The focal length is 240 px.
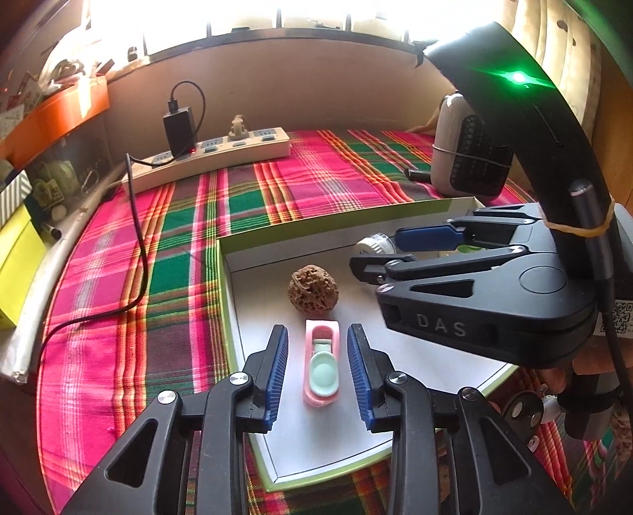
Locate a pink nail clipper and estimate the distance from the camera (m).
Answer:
[321, 362], 0.112 m

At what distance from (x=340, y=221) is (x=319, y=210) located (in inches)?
2.39

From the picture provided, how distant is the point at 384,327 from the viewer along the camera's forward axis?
0.150 m

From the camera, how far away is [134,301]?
146 millimetres

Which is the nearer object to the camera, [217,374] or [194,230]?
[217,374]

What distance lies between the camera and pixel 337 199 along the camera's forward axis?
0.789 ft

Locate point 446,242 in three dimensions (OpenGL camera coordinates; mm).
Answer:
(87, 18, -146)

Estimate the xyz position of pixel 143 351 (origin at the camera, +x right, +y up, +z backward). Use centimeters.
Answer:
(-11.9, -5.6, -13.0)

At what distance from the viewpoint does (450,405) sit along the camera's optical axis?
0.064 meters

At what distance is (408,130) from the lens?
473 millimetres

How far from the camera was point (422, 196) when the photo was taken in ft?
0.856

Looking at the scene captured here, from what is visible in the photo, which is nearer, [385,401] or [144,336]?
[385,401]

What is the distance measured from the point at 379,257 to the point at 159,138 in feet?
1.664

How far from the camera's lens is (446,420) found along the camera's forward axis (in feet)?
0.200

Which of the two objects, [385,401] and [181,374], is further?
[181,374]

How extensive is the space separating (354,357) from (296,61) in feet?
1.672

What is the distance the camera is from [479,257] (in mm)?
82

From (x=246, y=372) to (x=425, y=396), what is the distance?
0.064 metres
